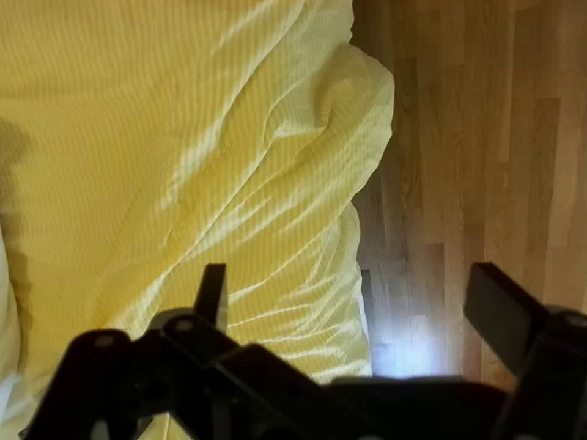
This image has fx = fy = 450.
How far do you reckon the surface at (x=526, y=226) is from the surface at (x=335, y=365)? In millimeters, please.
roughly 1106 millimeters
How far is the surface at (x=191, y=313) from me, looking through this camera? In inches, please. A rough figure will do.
5 inches.
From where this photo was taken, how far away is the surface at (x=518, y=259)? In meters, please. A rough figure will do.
I'd say 1.61 meters.
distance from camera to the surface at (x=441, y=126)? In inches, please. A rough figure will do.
About 56 inches from the camera.
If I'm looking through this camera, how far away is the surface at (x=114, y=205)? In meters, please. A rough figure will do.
About 0.57 meters from the camera.
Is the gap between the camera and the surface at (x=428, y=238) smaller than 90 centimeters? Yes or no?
no
